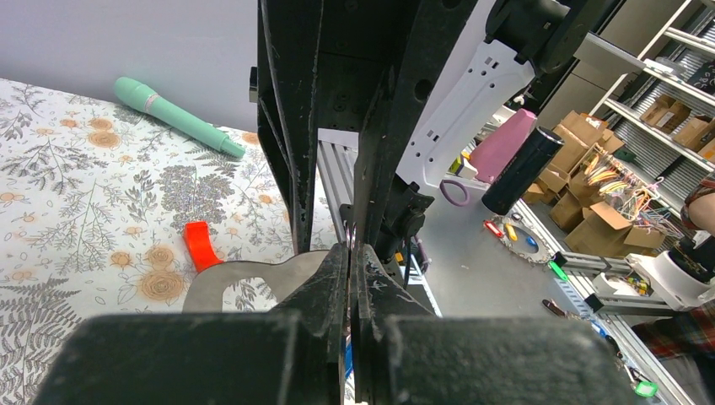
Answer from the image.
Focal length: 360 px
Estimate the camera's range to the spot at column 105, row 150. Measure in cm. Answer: 51.7 centimeters.
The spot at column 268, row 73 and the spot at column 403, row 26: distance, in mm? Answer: roughly 62 millimeters
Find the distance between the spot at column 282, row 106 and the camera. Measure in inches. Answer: The spot at column 282, row 106 sits about 5.2 inches away.
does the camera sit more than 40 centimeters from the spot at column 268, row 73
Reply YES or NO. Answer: NO
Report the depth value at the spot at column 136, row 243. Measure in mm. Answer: Around 424 millimeters.
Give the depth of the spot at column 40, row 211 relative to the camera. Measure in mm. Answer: Depth: 407 millimeters.
